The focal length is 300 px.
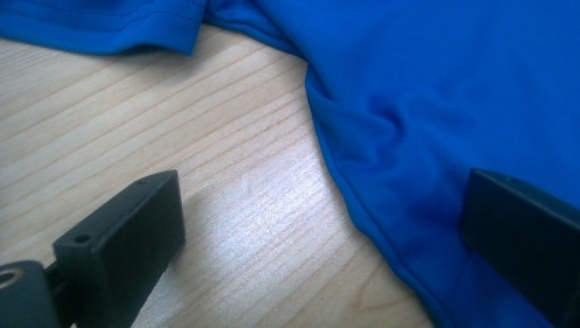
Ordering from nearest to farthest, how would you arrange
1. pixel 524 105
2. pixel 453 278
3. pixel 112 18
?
pixel 453 278, pixel 524 105, pixel 112 18

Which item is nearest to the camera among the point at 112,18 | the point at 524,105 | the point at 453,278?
the point at 453,278

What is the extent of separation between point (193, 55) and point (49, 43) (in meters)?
0.06

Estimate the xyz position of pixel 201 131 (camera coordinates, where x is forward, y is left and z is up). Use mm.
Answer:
(116, 35, 13)

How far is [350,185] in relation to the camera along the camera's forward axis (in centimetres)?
9.3

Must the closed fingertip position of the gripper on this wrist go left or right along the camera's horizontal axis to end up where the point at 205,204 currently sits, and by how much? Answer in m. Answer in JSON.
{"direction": "left", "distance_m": 0.039}

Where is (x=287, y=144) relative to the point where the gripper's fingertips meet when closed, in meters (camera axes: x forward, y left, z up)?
(0.001, 0.010, 0.015)

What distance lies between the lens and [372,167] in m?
0.09

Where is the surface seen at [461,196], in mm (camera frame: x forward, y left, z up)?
(91, -53, -10)

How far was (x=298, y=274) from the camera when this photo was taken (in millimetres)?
97

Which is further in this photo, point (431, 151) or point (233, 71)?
point (233, 71)

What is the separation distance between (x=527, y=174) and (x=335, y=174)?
0.06m

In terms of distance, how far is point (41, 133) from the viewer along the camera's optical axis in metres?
0.12

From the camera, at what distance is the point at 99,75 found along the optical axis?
4.98 inches

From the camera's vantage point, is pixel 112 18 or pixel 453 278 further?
pixel 112 18

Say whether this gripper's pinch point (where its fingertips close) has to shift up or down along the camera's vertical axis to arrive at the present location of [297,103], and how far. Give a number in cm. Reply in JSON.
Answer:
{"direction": "up", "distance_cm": 3.2}

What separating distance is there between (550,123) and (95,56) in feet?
0.60

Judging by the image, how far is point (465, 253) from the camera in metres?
0.09

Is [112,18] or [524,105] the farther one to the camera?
[112,18]

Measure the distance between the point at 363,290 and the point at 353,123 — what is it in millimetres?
54

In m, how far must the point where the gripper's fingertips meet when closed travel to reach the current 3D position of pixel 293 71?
0.05

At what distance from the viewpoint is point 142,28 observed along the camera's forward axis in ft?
0.39

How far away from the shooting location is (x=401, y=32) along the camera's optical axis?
0.12 metres

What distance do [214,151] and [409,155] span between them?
6.9 cm

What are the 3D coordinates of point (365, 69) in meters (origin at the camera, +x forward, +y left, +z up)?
(0.108, -0.028, 0.035)

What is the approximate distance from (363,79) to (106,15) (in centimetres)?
11.6

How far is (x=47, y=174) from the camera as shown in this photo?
10.9cm
